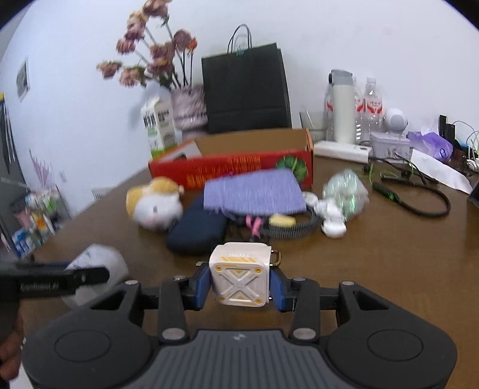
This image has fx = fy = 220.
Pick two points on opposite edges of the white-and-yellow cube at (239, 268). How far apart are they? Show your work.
Actual span ~ 4.2 cm
Edges: (238, 306), (240, 242)
Span in pixels = sqrt((240 - 238)**2 + (306 - 242)**2) = 64 px
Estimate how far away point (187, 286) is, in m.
0.101
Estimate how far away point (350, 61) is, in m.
0.512
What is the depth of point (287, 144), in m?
0.558
